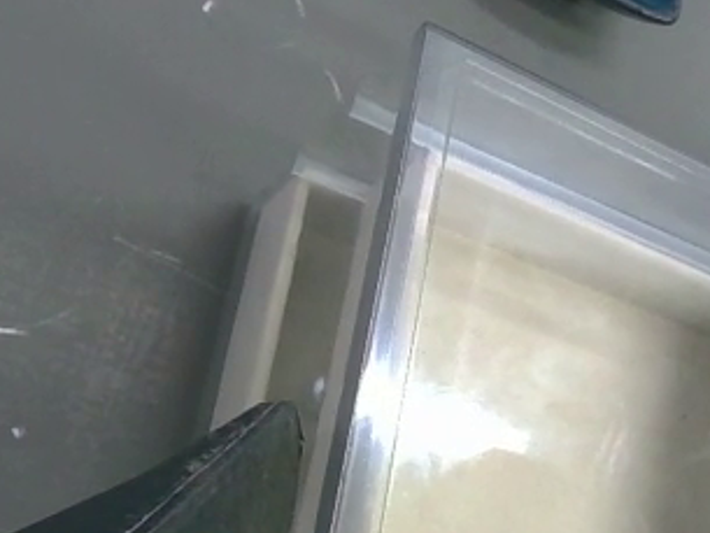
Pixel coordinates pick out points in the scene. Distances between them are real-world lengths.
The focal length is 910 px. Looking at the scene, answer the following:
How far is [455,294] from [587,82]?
0.470 ft

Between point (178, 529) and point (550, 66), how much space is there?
266 millimetres

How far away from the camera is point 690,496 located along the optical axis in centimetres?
24.3

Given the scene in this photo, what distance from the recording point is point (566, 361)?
0.24 meters

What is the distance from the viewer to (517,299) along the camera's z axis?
23.8 cm

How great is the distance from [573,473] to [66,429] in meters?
0.13

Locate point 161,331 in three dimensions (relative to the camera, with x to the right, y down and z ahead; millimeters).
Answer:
(-49, 17, 244)

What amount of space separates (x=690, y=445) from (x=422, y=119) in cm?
12.3

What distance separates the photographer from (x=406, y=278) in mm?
187

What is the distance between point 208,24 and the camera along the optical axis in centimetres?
27.5

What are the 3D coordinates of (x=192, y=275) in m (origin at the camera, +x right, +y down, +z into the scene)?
(-0.042, 0.003, 0.252)

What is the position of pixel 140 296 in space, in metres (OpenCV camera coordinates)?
(-0.054, 0.008, 0.245)

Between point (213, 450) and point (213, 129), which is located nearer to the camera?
point (213, 450)

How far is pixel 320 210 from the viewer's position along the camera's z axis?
23.2cm

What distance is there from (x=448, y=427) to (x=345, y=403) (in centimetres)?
5.7

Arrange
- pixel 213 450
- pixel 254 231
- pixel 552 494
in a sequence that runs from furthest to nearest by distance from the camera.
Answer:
pixel 254 231, pixel 552 494, pixel 213 450

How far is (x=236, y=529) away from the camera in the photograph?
0.12 m

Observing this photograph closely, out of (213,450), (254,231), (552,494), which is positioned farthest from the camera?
(254,231)

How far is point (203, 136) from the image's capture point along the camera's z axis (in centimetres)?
26.5

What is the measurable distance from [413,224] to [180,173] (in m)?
0.09

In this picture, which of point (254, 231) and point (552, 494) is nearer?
point (552, 494)

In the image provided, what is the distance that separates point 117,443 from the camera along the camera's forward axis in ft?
0.76
